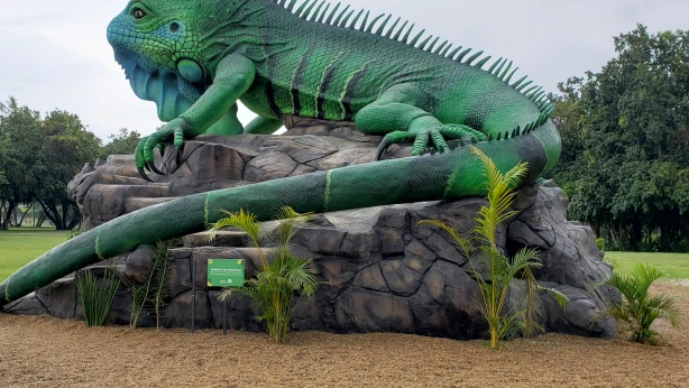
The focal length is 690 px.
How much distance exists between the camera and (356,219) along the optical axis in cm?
726

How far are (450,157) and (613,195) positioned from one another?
21148 millimetres

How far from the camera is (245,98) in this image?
368 inches

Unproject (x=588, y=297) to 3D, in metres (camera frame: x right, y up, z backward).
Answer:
(2.61, -1.11, -7.55)

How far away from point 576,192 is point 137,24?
2164 cm

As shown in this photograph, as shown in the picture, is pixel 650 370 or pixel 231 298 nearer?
pixel 650 370

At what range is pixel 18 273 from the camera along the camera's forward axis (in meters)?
7.47

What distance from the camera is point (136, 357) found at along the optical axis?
590 centimetres

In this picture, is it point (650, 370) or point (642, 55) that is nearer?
point (650, 370)

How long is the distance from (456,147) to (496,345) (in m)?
1.98

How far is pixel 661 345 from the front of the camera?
7050mm

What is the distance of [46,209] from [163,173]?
34.2 meters

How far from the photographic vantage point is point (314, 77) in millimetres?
8930

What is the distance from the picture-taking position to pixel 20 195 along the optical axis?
120 feet

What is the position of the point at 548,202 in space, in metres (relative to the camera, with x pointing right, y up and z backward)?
(2.67, -0.11, -9.17)

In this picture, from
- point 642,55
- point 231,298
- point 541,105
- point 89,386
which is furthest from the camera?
point 642,55

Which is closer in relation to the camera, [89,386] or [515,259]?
[89,386]

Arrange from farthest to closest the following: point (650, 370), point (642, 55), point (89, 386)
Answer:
point (642, 55) > point (650, 370) > point (89, 386)

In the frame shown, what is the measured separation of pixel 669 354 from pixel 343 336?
305cm

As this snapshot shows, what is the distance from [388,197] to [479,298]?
4.29 feet

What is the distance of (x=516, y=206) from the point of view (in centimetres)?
757

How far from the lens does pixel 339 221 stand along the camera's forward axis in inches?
286

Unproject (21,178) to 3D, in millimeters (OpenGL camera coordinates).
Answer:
(-16027, 750, -33713)
